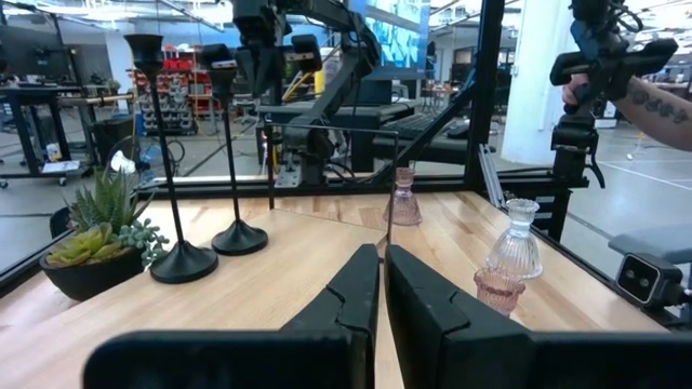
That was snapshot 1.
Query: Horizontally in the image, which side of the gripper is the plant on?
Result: left
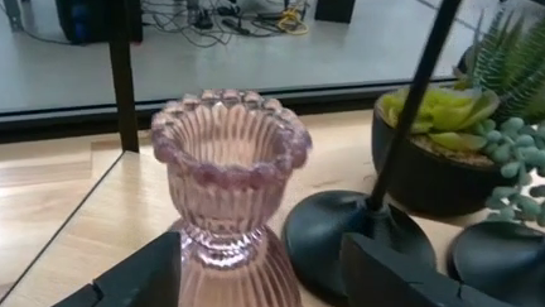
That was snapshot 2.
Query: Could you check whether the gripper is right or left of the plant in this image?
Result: left
